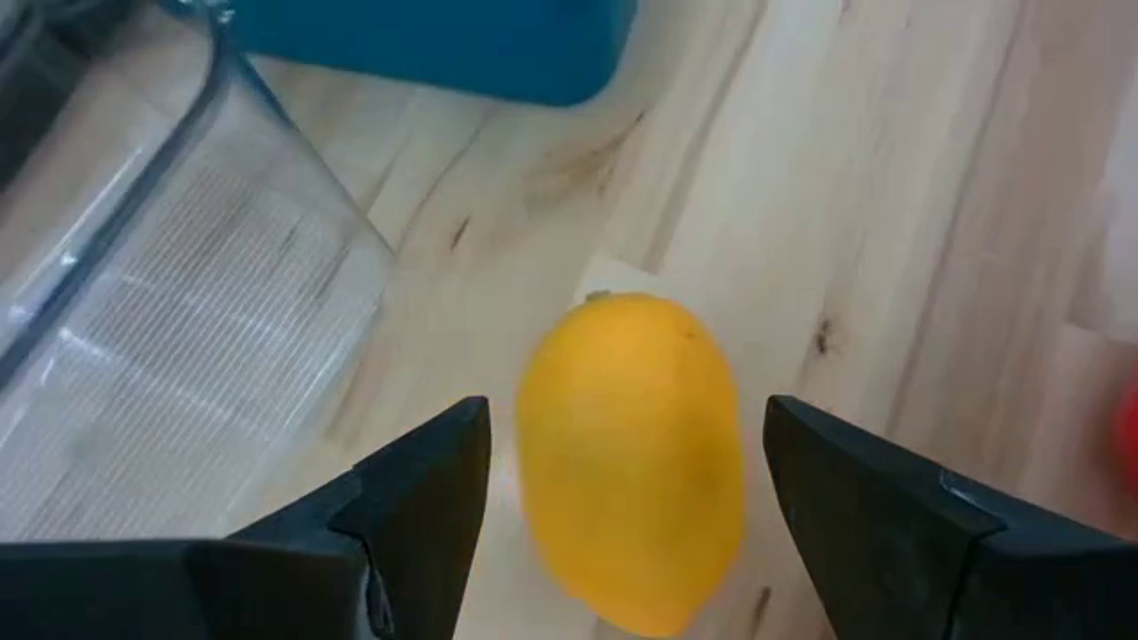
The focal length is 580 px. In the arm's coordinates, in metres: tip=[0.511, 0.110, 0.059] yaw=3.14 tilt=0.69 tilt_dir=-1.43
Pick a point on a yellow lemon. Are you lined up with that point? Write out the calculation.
Yellow lemon: at (630, 454)
Spot straight below the gripper: (628, 430)
Error right in the picture ≈ 0.000 m
Error up in the picture ≈ -0.005 m
Picture right, in the arm's axes = (cos(yaw), sin(yaw)) = (cos(3.14), sin(3.14)) = (-1.000, 0.002)
Picture up, in the arm's axes = (-sin(yaw), cos(yaw)) = (-0.002, -1.000)
Move = error right · picture right + error up · picture up = 0.000 · (-1.000, 0.002) + (-0.005) · (-0.002, -1.000) = (0.000, 0.005) m
New position = tip + move = (0.511, 0.110) + (0.000, 0.005) = (0.511, 0.115) m
Length of the move = √(0.000² + 0.005²) = 0.005 m
Lined up (within 0.02 m)? 0.005 < 0.02, so yes
